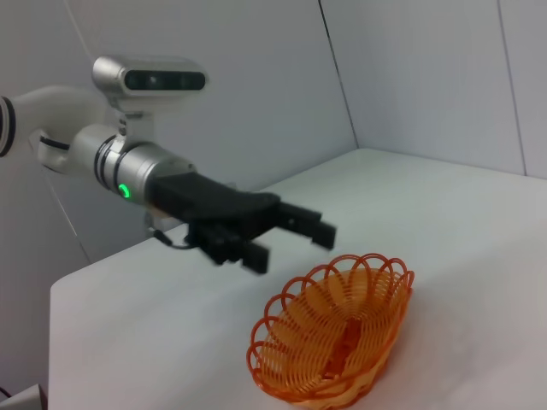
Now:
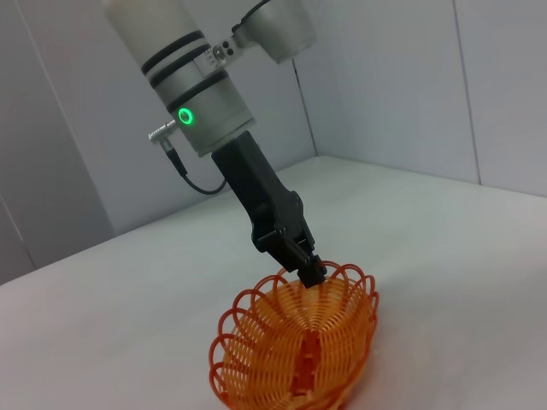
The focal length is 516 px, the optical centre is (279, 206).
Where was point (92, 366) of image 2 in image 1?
[150, 353]
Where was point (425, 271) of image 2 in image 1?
[468, 263]
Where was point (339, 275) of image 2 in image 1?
[386, 268]
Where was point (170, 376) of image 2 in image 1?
[223, 363]
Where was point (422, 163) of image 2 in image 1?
[464, 154]
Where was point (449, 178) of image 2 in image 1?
[492, 169]
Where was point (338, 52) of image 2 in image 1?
[377, 45]
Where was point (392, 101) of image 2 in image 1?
[433, 93]
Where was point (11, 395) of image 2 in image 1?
[76, 380]
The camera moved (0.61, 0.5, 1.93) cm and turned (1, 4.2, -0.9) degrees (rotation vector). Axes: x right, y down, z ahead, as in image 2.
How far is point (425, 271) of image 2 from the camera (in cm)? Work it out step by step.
Match in image 1: (468, 263)
Lens distortion: small
Corrected for the turn = (468, 263) rotated by (-1, -4.2, 0.9) degrees = (426, 273)
Shift in y = 273 − 271 = 2 px, too small to triangulate
Depth ≈ 50.7 cm
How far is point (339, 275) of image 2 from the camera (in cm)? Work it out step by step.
Match in image 1: (386, 268)
Lens distortion: small
Corrected for the turn = (386, 268) rotated by (-1, -4.2, 0.9) degrees = (346, 278)
Shift in x = 346 − 339 = 7 px, too small to triangulate
Depth ≈ 52.4 cm
